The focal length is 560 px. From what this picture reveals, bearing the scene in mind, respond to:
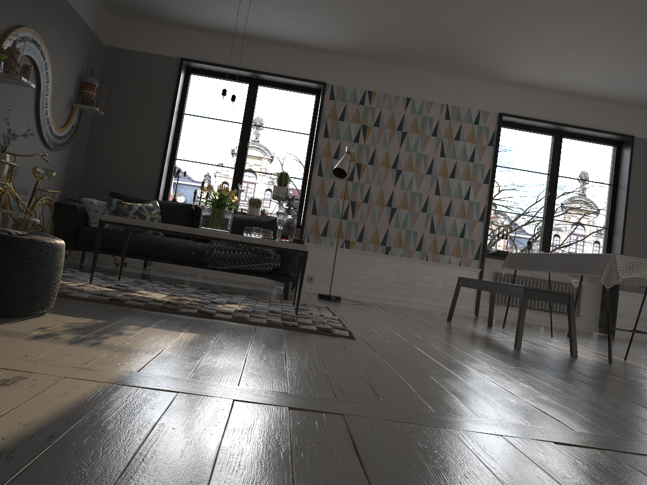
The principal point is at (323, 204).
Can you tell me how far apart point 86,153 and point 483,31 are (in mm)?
4777

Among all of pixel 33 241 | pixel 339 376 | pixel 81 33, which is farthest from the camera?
pixel 81 33

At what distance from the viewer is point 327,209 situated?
22.8ft

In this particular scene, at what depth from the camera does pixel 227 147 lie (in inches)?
1491

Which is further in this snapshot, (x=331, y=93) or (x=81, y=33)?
(x=331, y=93)

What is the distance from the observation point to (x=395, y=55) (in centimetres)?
680

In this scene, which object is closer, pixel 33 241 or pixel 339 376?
pixel 339 376

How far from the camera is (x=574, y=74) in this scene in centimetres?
655

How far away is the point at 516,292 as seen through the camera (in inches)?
167

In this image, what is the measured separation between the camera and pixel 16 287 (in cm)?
228

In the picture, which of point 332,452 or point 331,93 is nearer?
point 332,452

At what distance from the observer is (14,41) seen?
4.59 meters

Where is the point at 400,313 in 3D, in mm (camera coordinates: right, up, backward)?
(785, -1108, -5668)

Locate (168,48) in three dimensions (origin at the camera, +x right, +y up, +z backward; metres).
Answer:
(-1.93, 1.94, -6.96)

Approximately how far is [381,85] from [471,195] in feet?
5.91

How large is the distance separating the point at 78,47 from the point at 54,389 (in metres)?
5.55

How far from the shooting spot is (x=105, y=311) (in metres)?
2.89

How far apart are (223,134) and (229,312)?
116 feet

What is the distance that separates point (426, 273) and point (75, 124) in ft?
14.7

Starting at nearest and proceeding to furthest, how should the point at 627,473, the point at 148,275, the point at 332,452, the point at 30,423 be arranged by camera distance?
1. the point at 30,423
2. the point at 332,452
3. the point at 627,473
4. the point at 148,275

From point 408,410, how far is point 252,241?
7.57 feet

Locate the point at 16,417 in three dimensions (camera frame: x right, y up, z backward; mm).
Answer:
(-660, -459, -1202)

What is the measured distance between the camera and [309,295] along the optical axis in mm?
6251
